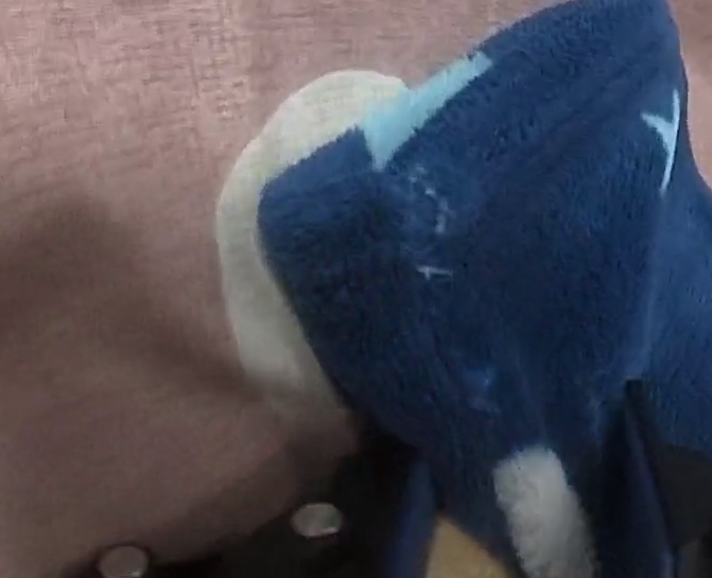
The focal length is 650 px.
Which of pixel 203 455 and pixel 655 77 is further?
pixel 655 77

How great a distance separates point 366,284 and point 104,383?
0.036m

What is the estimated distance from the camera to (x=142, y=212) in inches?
2.81

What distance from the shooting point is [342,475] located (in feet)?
0.299

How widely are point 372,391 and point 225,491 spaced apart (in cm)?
2.5

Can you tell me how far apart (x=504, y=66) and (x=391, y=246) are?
0.039 m

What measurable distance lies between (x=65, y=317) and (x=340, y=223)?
1.45 inches

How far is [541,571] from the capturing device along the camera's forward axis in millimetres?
95

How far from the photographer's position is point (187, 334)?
0.079 meters

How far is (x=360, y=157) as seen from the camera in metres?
0.086

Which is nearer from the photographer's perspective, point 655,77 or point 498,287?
point 498,287

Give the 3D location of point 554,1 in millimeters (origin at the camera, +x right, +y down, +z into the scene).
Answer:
(37, -56, 114)

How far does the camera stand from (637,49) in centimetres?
11.5

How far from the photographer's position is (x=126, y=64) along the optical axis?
68 millimetres

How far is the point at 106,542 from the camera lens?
3.08 inches

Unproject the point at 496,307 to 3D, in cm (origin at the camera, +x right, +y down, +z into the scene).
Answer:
(2.0, 0.3, 9.1)

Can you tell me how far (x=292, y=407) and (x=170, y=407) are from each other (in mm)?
18

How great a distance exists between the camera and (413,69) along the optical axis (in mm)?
94

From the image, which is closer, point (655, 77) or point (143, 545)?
point (143, 545)

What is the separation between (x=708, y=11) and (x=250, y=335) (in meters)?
0.167

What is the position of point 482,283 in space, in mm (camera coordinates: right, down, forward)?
(18, -1, 90)
